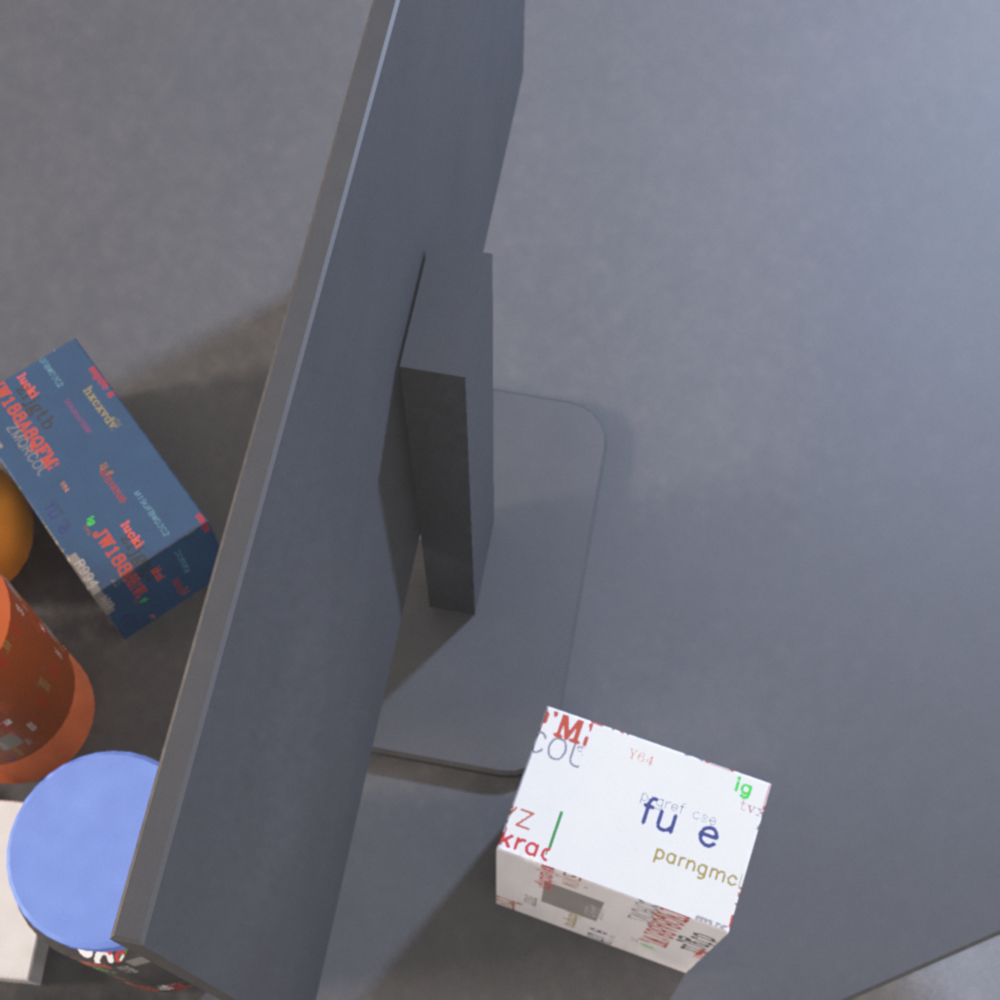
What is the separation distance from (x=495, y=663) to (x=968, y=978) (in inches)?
41.45

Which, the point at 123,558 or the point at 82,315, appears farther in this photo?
the point at 82,315

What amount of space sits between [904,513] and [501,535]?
0.227 meters

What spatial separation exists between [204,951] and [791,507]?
515 millimetres

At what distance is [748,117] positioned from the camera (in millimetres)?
949

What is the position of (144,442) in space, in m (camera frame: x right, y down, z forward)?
(-0.185, -0.030, 0.778)

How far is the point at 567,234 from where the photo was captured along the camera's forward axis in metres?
0.914

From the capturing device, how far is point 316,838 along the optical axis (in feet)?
1.852

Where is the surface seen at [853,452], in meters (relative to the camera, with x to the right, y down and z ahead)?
(0.202, -0.027, 0.856)

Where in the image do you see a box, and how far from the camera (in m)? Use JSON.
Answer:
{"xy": [103, 489], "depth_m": 0.767}

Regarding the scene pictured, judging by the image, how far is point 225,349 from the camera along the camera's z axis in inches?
34.72

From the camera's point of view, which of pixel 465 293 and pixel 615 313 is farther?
pixel 615 313

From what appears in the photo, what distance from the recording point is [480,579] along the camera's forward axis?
2.629ft

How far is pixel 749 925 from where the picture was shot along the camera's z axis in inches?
29.58

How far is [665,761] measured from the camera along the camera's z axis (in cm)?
63.4

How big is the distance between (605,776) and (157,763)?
19.0 cm

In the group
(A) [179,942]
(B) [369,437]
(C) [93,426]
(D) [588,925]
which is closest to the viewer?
(A) [179,942]

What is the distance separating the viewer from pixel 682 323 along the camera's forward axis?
2.918 feet
